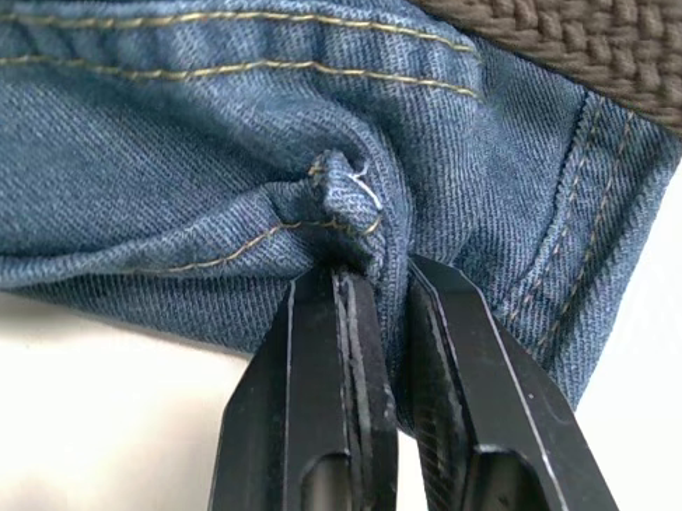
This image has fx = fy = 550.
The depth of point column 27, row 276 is 0.084 metres.
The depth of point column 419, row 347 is 0.078 metres.
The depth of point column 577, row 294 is 0.102 metres.
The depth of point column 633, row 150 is 0.106 metres.
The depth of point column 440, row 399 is 0.067 metres.
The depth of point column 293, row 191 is 0.083 metres.
